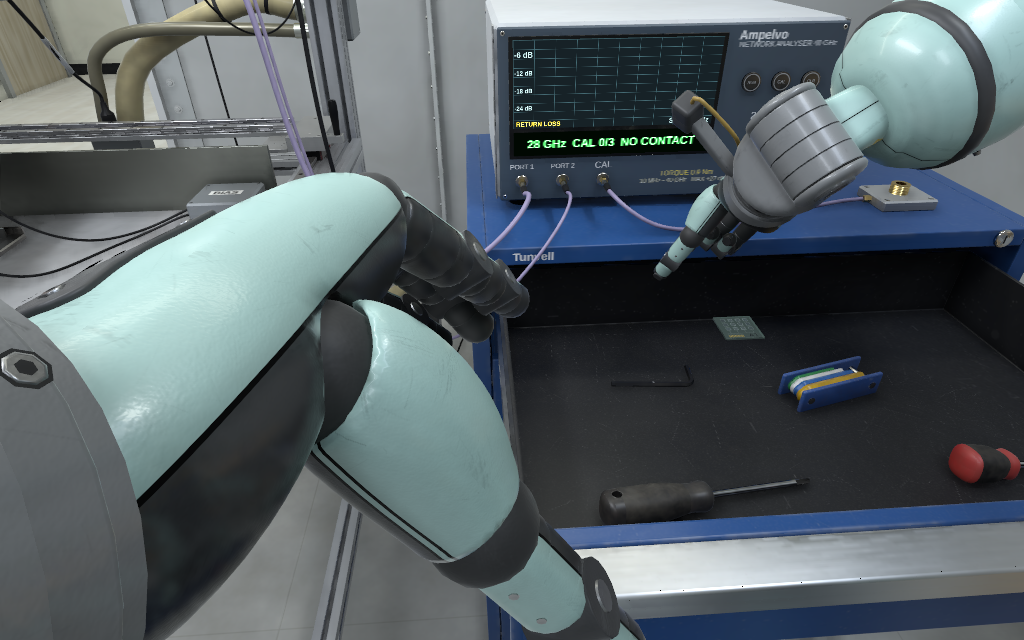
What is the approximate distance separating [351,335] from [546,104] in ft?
2.157

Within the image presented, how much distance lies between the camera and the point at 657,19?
0.670m

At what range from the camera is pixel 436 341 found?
0.098 m

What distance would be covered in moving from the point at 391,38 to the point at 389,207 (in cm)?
208.3

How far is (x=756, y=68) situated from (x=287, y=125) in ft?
1.701

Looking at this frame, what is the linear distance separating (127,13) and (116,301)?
231.5 centimetres

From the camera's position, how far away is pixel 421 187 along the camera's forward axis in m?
2.244

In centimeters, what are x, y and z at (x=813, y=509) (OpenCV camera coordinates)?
(27.0, 17.0, 54.0)

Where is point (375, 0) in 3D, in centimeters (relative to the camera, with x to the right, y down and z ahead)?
(-43.1, -100.8, 190.5)

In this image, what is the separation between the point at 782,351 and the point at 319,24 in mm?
1032

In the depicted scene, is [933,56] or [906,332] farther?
[906,332]

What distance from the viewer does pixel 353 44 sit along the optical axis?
1969mm

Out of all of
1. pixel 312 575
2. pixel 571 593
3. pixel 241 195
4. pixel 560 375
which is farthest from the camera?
pixel 312 575

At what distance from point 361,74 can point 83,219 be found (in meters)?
1.230

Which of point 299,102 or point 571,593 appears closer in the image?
point 571,593

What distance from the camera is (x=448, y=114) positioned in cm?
210.8

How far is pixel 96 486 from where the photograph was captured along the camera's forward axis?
1.93 inches

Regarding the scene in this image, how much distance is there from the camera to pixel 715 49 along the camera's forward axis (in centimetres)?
67.3

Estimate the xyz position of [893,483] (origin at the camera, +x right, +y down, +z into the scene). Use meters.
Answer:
(0.357, 0.153, 0.564)

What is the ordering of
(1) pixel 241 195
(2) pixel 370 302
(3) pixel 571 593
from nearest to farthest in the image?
(2) pixel 370 302 < (3) pixel 571 593 < (1) pixel 241 195

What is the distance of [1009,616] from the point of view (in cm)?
45.5

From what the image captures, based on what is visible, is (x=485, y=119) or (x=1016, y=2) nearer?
(x=1016, y=2)

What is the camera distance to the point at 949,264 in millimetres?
783
